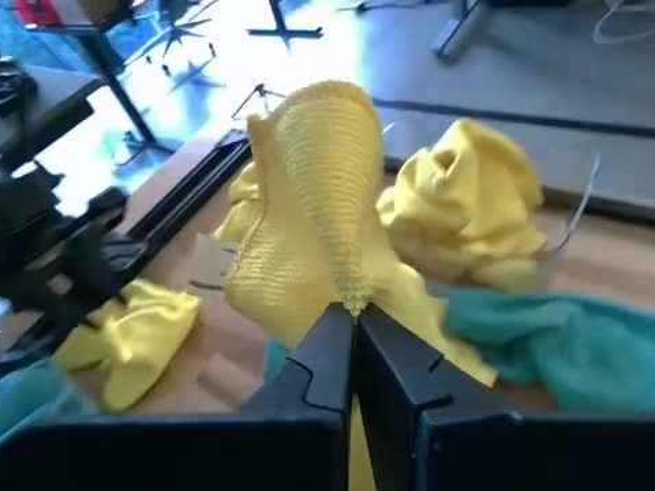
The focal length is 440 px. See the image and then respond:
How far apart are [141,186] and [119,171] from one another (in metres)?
1.950

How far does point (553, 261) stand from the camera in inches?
20.24

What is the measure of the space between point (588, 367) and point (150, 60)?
11.504 feet

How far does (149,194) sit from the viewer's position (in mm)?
803

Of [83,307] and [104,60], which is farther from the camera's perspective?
[104,60]

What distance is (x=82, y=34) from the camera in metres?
1.908

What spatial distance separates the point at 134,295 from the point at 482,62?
232.3cm

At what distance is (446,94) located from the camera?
7.443ft

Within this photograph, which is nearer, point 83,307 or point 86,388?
point 83,307

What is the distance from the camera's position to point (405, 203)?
493 millimetres

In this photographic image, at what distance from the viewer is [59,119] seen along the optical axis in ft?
2.830

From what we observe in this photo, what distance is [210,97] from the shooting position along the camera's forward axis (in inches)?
112.49

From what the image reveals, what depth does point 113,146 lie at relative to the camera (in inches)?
106.50

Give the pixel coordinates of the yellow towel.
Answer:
(335, 278)

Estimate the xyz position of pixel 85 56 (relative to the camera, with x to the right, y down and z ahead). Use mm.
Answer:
(-1286, -1003, 2304)

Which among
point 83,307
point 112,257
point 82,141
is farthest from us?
point 82,141

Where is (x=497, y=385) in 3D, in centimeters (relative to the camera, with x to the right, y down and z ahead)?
(16.8, 13.9, 44.1)

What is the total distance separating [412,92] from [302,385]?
2486 mm
